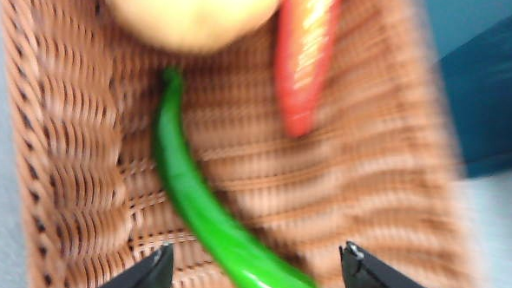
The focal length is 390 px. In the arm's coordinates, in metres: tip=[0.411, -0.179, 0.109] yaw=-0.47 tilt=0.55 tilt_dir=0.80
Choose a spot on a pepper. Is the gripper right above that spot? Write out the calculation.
Pepper: pixel (227, 238)
Spot straight below the gripper: (236, 251)
Error right in the picture ≈ -0.003 m
Error up in the picture ≈ 0.006 m
Picture right, in the arm's axes = (cos(yaw), sin(yaw)) = (cos(-0.47), sin(-0.47)) = (0.892, -0.453)
Picture up, in the arm's axes = (-sin(yaw), cos(yaw)) = (0.453, 0.892)
Move = error right · picture right + error up · picture up = -0.003 · (0.892, -0.453) + 0.006 · (0.453, 0.892) = (0.000, 0.007) m
Goal = tip + move = (0.411, -0.179) + (0.000, 0.007) = (0.411, -0.172) m
Length of the move = √(0.000² + 0.007²) = 0.007 m
Lined up (within 0.02 m)? 0.007 < 0.02, so yes
